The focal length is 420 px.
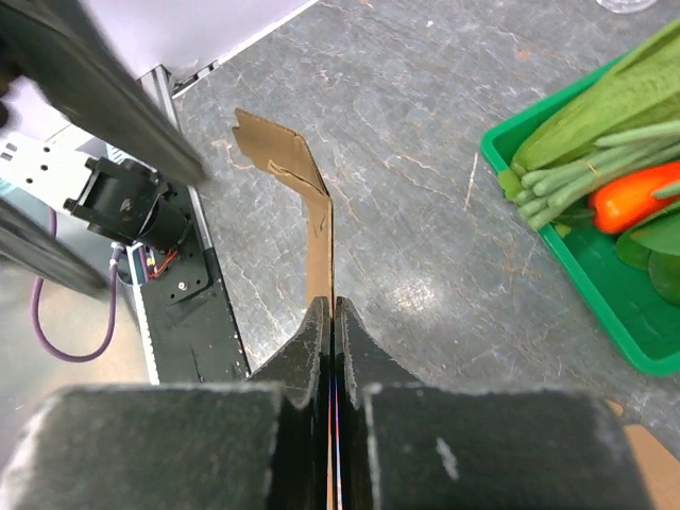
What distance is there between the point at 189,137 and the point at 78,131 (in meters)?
0.236

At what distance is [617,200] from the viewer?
35.4cm

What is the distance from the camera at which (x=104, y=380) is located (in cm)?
52.7

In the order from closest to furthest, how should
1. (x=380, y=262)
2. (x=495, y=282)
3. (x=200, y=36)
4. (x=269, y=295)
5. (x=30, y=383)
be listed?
(x=495, y=282) → (x=380, y=262) → (x=269, y=295) → (x=30, y=383) → (x=200, y=36)

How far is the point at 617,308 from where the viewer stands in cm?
36.5

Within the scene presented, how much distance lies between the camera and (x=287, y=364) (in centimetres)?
8.8

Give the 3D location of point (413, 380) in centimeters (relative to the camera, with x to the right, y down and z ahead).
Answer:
(1.4, 2.3, 7.8)

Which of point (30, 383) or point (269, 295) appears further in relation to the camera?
point (30, 383)

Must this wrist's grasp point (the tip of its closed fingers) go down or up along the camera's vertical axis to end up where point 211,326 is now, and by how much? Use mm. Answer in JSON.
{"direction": "down", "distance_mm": 67}

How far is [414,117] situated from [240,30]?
1.197ft

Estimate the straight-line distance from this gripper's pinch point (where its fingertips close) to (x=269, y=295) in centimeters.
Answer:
35.0

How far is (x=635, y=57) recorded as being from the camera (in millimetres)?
335

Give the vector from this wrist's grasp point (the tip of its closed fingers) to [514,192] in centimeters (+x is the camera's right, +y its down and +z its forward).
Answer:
(15.7, -7.3, 21.3)

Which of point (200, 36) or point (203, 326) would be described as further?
point (200, 36)

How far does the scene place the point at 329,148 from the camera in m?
0.522

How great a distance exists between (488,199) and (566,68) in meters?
0.174

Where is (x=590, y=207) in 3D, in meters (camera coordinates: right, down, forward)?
(0.227, -0.043, 0.371)

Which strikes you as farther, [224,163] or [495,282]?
[224,163]

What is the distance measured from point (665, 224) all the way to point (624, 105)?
0.105 metres

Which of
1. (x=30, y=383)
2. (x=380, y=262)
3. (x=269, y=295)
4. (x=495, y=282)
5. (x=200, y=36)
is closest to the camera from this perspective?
(x=495, y=282)

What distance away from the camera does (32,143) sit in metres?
0.395

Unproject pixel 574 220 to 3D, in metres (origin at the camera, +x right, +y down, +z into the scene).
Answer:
(0.210, -0.031, 0.367)

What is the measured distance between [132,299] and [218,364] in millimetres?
168

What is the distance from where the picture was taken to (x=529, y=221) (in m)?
0.338

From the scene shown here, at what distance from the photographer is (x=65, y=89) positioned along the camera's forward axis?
0.438 ft

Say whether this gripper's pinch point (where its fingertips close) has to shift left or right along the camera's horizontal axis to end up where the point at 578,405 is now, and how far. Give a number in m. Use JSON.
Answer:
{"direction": "right", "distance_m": 0.022}

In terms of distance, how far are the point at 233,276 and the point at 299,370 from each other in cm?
44.4
